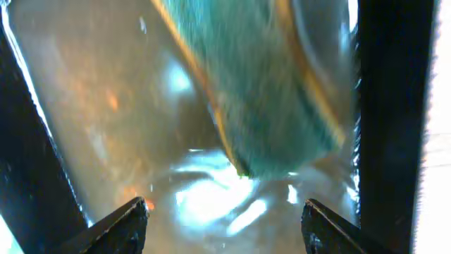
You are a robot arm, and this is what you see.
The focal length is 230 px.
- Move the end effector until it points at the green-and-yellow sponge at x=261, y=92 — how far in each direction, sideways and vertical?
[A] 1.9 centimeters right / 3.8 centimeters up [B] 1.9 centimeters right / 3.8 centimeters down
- [A] 1.9 centimeters right / 3.8 centimeters up
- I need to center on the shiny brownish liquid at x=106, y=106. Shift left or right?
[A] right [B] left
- [B] left
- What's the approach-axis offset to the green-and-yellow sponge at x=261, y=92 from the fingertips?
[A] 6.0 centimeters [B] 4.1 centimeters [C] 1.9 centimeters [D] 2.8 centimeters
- [B] 4.1 centimeters
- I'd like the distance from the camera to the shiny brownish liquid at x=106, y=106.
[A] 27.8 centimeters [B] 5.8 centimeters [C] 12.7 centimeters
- [C] 12.7 centimeters
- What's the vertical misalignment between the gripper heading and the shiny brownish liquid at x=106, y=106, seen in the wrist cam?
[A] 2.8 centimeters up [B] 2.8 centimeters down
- [A] 2.8 centimeters up
